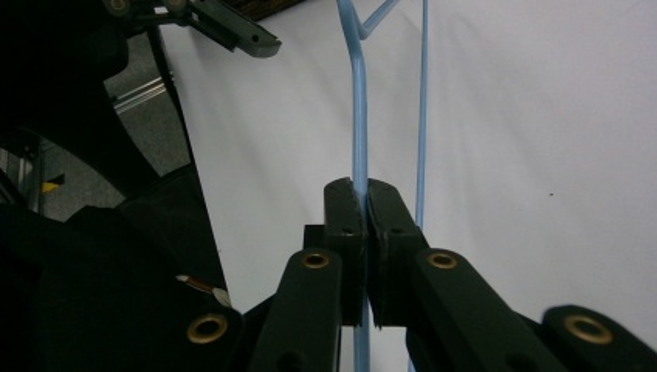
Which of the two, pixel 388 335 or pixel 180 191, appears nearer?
pixel 388 335

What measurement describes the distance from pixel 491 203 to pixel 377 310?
0.545 feet

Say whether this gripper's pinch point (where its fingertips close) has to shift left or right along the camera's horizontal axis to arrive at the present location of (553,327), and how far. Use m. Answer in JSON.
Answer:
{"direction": "right", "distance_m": 0.028}

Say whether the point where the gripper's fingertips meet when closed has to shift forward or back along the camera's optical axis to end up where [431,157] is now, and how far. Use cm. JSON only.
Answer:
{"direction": "forward", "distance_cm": 13.0}

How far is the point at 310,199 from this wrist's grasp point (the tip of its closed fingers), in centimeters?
13.5

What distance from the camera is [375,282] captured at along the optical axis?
8.3 cm

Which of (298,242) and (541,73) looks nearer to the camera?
(298,242)

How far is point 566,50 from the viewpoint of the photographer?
260mm

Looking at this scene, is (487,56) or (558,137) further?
(487,56)

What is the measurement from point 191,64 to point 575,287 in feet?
1.202

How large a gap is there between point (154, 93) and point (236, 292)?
146.5 centimetres

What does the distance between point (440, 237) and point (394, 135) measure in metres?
0.085

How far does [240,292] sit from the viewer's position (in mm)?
224

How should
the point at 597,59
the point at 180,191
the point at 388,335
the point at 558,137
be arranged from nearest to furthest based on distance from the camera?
the point at 388,335 < the point at 558,137 < the point at 597,59 < the point at 180,191

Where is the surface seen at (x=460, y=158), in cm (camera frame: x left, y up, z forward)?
(-9.4, 1.9, 23.7)

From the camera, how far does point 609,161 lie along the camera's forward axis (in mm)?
215

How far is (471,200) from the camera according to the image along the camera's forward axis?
0.728 feet

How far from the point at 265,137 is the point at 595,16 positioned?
28.4 cm

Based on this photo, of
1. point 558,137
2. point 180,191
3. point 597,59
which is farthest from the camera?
point 180,191

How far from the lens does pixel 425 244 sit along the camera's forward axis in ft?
0.267

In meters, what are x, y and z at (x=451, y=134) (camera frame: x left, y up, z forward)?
(-0.091, 0.038, 0.247)

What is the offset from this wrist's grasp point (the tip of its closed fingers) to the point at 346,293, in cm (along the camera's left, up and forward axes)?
(0.5, -1.9, -3.3)

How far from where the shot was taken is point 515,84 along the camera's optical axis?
0.256m

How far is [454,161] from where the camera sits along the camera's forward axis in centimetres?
23.7

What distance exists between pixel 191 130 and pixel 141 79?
4.751ft

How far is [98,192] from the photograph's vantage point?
113.4 centimetres

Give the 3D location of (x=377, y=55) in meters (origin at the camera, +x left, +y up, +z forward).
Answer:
(-0.044, 0.115, 0.297)
